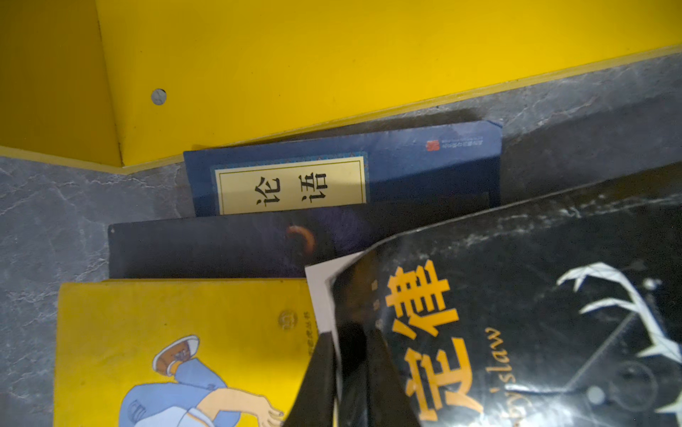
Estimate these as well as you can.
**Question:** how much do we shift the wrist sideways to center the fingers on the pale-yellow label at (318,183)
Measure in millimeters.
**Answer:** Looks like 15 millimeters to the left.

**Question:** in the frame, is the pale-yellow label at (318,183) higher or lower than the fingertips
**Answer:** The pale-yellow label at (318,183) is higher in the frame.

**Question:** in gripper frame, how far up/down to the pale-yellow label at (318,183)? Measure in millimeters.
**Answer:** It's 39 millimeters up in the gripper's frame.

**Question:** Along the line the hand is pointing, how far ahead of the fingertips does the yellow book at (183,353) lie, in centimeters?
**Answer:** About 0.6 centimeters, forward only.

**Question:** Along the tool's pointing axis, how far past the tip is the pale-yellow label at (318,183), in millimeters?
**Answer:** Around 66 millimeters to go.

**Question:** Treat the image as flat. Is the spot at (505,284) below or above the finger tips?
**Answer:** The spot at (505,284) appears above the finger tips in the image.

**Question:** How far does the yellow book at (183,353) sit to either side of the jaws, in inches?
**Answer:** Around 2.8 inches to the left.

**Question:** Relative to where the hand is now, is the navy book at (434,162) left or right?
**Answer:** Right for the navy book at (434,162).

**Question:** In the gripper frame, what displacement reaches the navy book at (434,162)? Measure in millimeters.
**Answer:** Move 49 millimeters to the right, 51 millimeters up and 65 millimeters forward.

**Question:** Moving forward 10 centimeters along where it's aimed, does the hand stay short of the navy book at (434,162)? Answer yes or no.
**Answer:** No.

